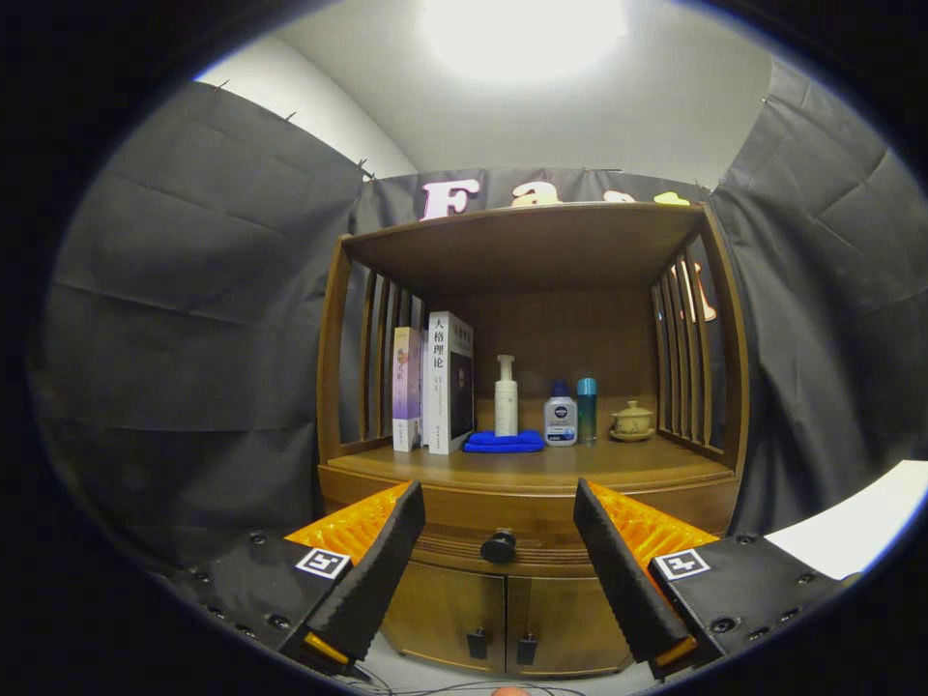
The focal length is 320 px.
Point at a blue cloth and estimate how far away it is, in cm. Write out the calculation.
Position in the image: (528, 441)
Endpoints: (467, 441), (542, 441)
Span in pixels = 542 - 467 = 75 px
Physical span ≈ 12.6 cm
Distance = focal length · physical span / span in pixels = 320 · 12.6 / 75 = 53.8 cm
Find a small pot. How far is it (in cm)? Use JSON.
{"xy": [636, 417], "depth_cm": 54.3}
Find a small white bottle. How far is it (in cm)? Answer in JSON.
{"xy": [559, 407], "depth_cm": 55.9}
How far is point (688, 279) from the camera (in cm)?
46.2
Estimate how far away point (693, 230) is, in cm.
39.5
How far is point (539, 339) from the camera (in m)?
0.699
